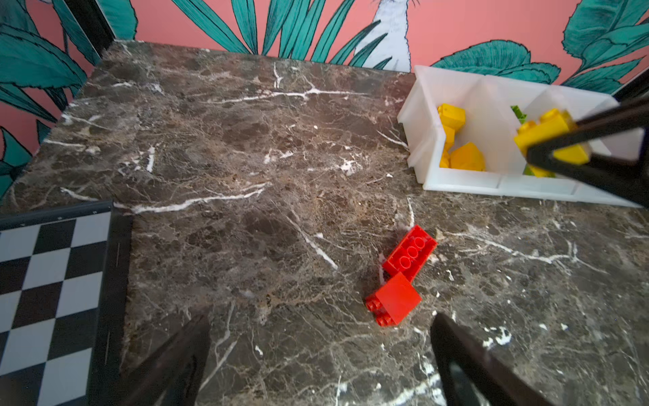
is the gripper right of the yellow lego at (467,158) no
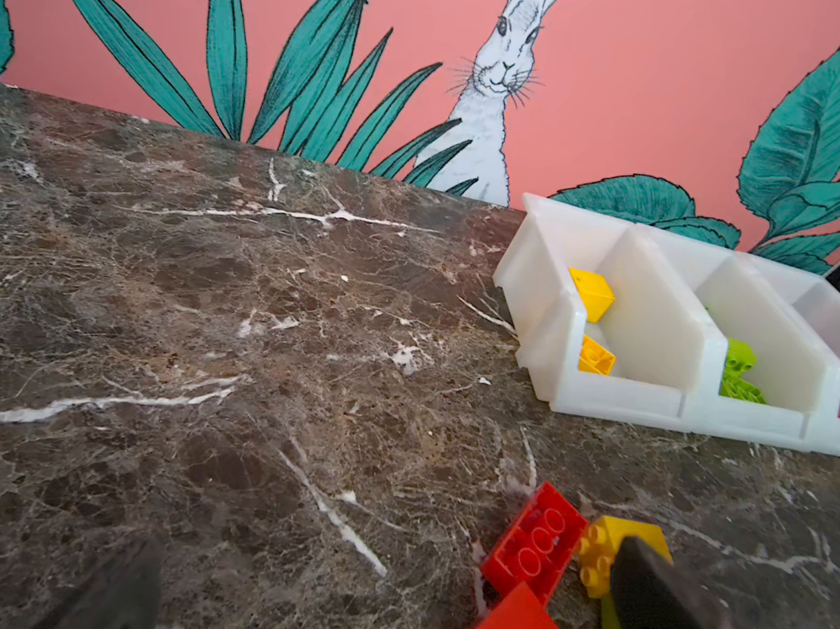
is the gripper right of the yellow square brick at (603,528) no
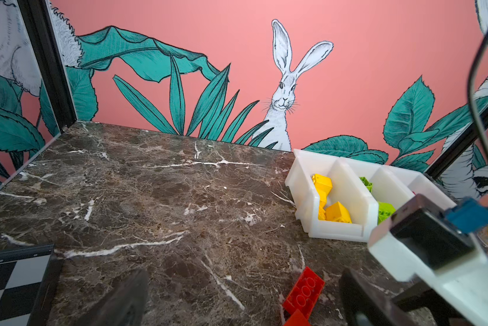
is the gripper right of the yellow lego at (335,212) no
